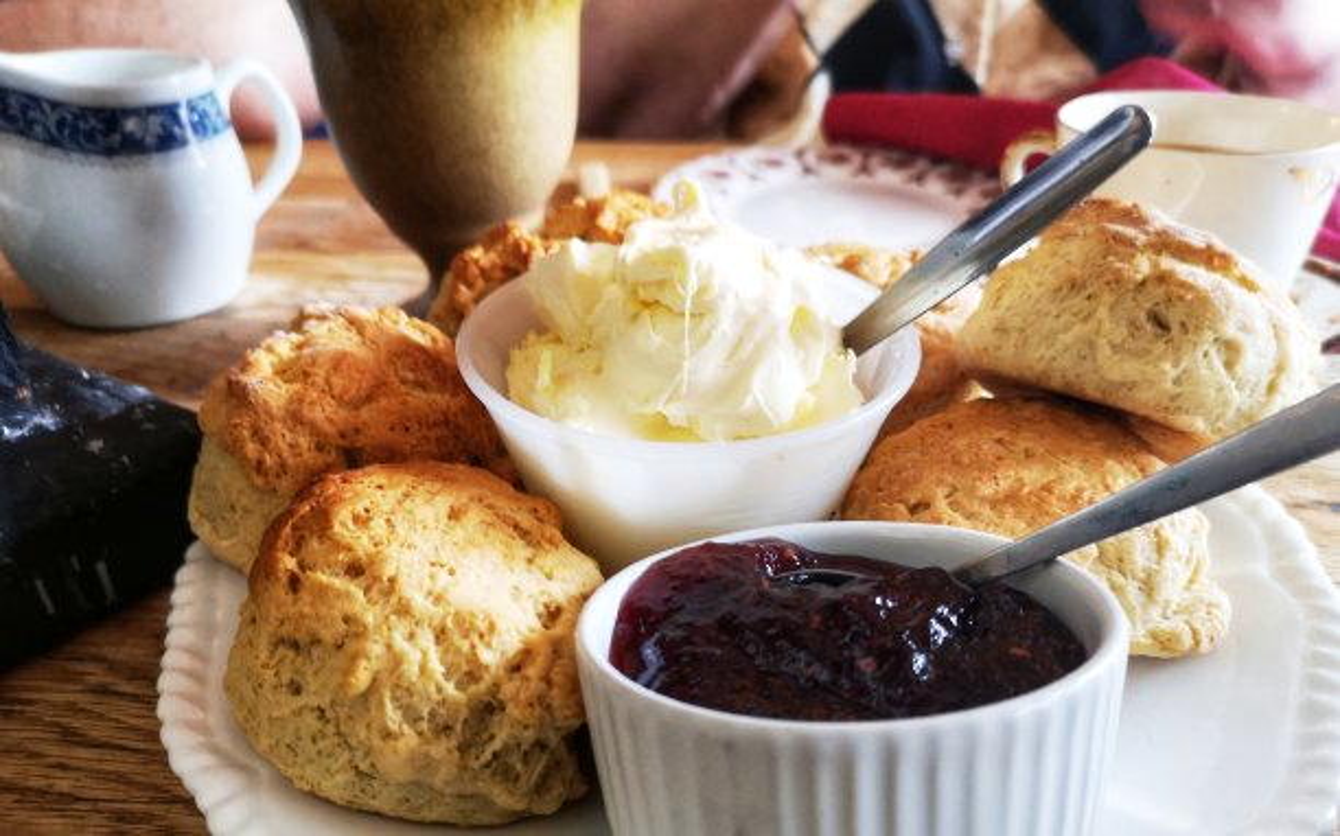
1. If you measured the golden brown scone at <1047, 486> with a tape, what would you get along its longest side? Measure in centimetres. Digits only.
6.5
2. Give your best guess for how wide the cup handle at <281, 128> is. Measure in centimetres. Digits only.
2.0
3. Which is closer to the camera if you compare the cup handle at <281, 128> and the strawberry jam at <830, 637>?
strawberry jam
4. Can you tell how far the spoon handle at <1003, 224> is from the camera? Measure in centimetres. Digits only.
33.2
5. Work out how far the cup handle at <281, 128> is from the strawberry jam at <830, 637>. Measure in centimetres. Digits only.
29.6
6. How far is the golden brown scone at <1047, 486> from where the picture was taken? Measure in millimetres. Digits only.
329
